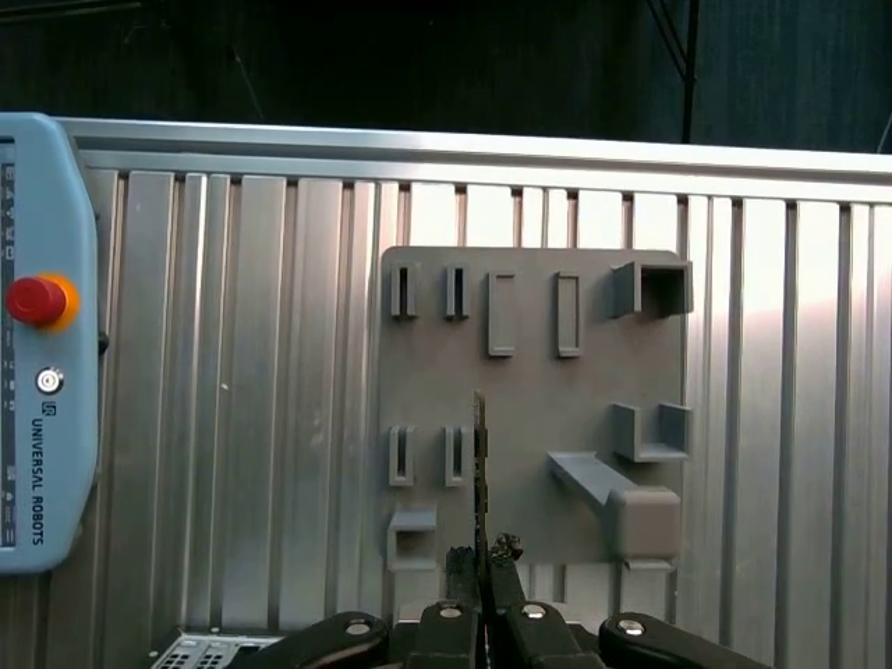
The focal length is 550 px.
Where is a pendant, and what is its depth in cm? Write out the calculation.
Position in the image: (49, 347)
Endpoints: (49, 117), (49, 567)
Size in the image = 567 − 117 = 450 px
Actual size ≈ 28.5 cm
Depth = focal length × actual size ÷ size in the image = 550 × 28.5 ÷ 450 = 34.8 cm
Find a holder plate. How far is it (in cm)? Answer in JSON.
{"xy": [558, 404], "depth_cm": 37.8}
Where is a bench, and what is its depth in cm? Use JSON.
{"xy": [250, 347], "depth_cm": 38.2}
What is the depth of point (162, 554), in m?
0.38
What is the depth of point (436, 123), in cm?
121.5
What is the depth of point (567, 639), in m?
0.10
